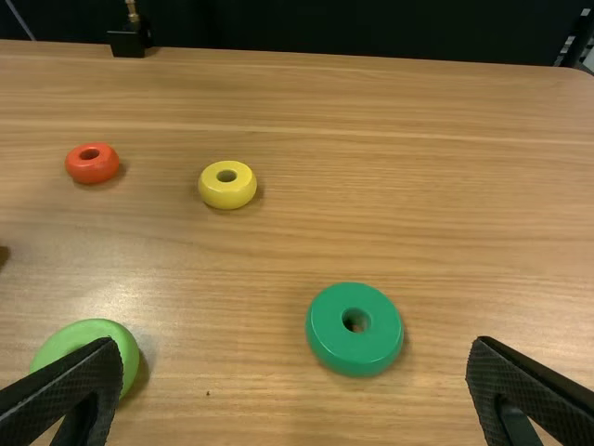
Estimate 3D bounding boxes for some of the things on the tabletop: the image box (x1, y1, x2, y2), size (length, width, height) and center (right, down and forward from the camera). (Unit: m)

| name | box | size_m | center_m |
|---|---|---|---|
| dark green ring | [305, 282, 404, 376] | [0.054, 0.053, 0.021] | [0.033, 0.065, 0.215] |

